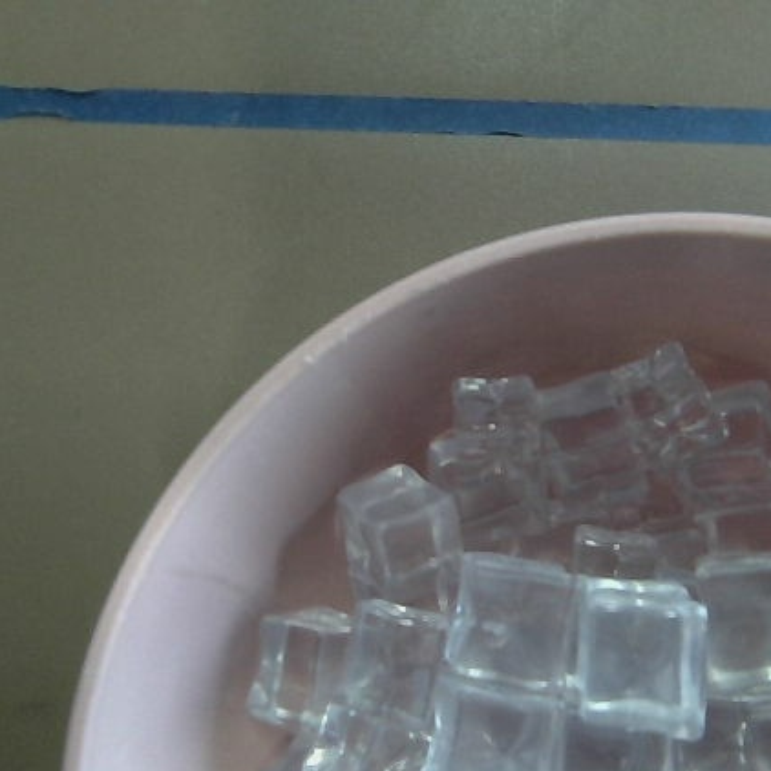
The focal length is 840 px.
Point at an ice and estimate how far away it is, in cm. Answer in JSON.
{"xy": [401, 521], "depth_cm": 19.0}
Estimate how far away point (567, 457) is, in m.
0.190
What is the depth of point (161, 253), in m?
0.241
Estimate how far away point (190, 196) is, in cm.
24.1
